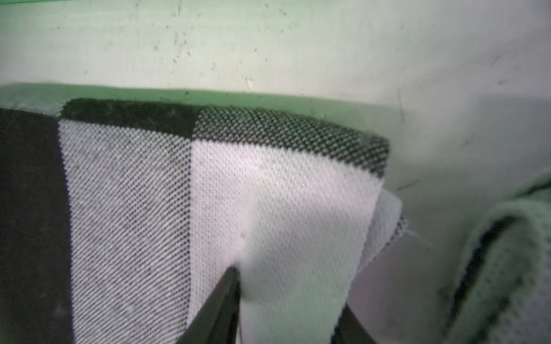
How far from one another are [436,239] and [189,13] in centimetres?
15.6

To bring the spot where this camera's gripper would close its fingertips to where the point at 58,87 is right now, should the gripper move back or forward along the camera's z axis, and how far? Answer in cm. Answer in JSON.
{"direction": "forward", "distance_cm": 2.6}

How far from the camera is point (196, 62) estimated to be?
10.1 cm

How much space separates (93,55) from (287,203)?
14.2cm

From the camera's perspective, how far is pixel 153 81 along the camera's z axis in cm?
10.7

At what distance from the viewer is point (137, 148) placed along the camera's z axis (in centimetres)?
8.8

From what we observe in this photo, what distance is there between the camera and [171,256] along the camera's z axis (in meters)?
0.091

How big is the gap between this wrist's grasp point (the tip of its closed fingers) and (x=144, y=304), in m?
0.065

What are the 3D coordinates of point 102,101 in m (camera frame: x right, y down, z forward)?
(-0.086, -0.032, 0.098)

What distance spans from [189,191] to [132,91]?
0.072 meters

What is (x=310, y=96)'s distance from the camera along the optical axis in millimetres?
91

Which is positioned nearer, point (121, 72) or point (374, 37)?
point (374, 37)

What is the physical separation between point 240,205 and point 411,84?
8.7 centimetres

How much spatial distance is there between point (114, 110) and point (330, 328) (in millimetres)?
124

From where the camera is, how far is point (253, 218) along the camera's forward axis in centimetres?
7.5

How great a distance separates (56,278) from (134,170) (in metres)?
0.079

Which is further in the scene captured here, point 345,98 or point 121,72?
point 121,72

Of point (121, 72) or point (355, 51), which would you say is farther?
point (121, 72)

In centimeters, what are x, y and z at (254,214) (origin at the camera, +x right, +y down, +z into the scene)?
(-0.7, 1.6, 7.5)

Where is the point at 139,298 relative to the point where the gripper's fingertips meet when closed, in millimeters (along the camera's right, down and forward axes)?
(-67, 9, 0)

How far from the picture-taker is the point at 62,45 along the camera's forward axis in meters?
0.119

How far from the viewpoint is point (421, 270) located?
3.40 inches

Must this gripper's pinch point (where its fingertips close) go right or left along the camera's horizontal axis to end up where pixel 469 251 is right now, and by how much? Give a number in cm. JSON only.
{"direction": "right", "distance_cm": 8.0}

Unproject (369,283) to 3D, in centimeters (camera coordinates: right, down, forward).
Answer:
(4.6, 5.0, 9.1)

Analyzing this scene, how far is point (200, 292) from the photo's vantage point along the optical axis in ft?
0.293
